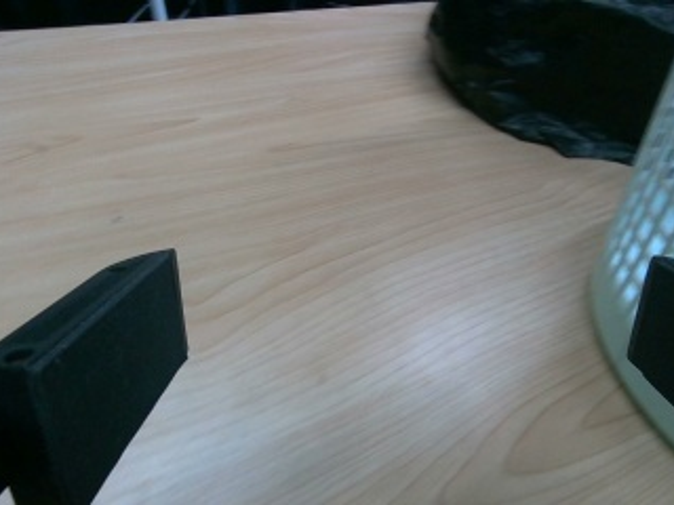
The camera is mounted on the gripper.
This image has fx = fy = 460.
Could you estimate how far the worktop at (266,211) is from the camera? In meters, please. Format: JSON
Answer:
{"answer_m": 0.253}
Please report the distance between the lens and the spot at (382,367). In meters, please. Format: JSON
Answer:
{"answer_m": 0.187}
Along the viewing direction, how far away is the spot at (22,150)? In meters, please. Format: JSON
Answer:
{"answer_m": 0.283}
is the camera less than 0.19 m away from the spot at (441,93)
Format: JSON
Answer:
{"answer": false}
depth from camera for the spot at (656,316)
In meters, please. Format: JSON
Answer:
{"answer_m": 0.082}
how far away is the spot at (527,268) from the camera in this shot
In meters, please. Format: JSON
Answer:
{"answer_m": 0.230}
